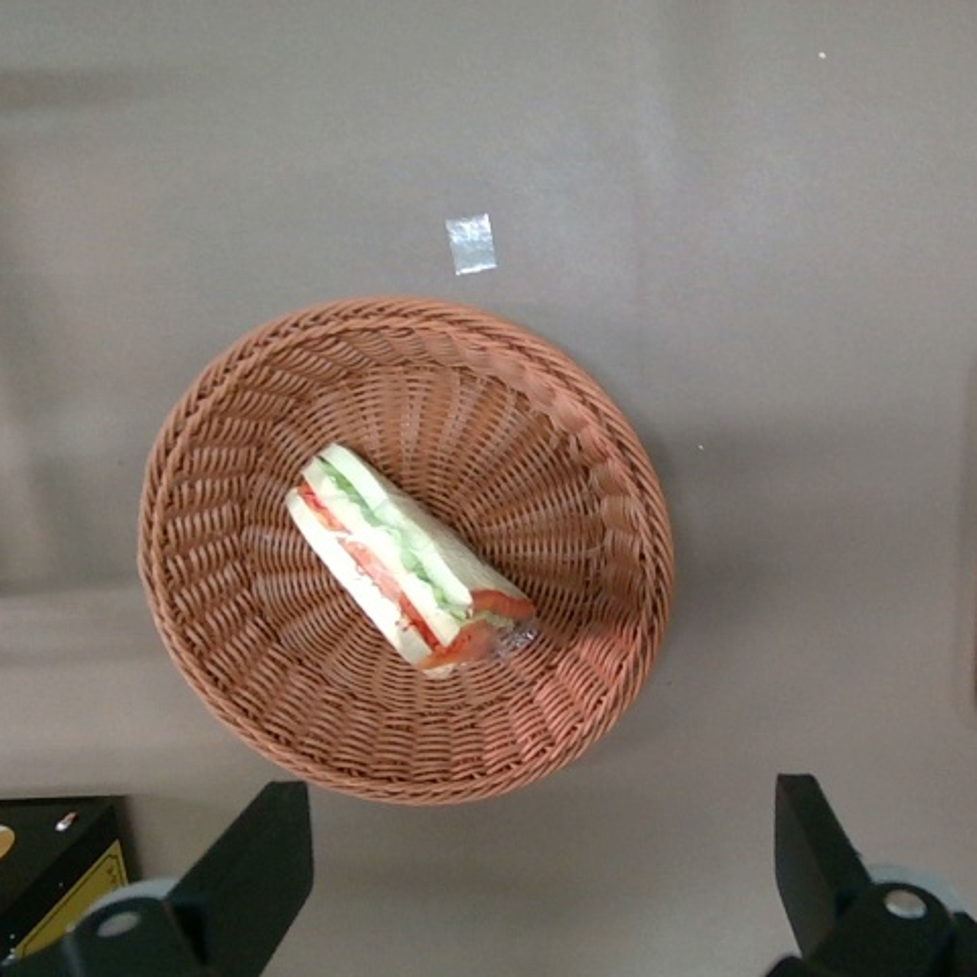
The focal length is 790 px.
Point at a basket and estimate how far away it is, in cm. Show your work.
Position in the image: (245, 670)
Endpoints: (139, 551), (672, 551)
Span in the image = 672 − 139 = 533 px
Real span ≈ 29.6 cm
Distance from the camera = focal length × real span ÷ span in the image = 790 × 29.6 ÷ 533 = 43.9 cm
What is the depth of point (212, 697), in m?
0.454
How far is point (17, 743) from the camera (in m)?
0.529
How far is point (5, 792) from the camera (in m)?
0.537
